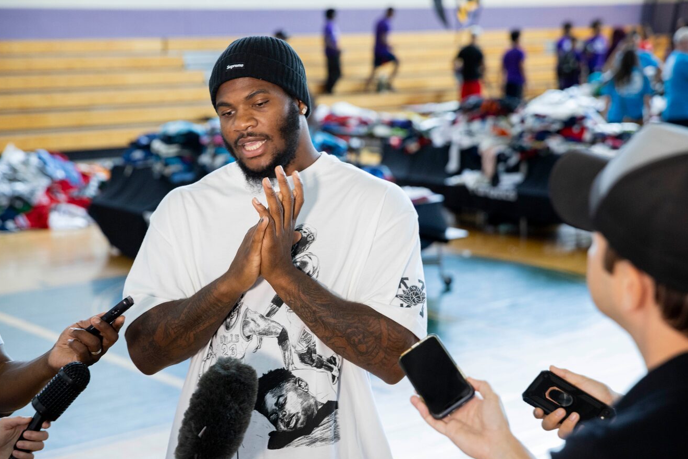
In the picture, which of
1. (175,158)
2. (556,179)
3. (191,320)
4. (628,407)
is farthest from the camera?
(175,158)

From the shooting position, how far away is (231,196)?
2007 millimetres

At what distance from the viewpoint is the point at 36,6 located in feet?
48.5

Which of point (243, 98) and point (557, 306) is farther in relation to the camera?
point (557, 306)

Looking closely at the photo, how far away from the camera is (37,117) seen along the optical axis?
13.6m

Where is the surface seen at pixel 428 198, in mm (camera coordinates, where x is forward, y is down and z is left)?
(6734, -252, -695)

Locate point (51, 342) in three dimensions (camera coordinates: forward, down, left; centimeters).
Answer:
(538, 74, 192)

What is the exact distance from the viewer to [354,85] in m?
17.9

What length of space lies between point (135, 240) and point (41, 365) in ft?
19.4

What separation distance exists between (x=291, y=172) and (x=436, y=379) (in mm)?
839

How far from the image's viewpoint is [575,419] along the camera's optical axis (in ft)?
4.84

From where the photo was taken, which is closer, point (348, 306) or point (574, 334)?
point (348, 306)

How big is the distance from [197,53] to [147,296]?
15.0 meters

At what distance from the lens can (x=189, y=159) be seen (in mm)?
7911

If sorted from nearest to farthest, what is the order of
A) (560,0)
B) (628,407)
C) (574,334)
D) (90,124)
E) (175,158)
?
(628,407)
(574,334)
(175,158)
(90,124)
(560,0)

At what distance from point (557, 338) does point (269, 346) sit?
3879mm

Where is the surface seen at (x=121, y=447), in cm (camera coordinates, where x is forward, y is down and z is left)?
(388, 104, 105)

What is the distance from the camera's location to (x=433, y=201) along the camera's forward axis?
676 cm

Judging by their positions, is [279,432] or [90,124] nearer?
[279,432]

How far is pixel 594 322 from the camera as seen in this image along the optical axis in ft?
18.7

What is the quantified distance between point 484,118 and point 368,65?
387 inches

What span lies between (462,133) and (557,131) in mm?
1229

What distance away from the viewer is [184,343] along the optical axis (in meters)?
1.83
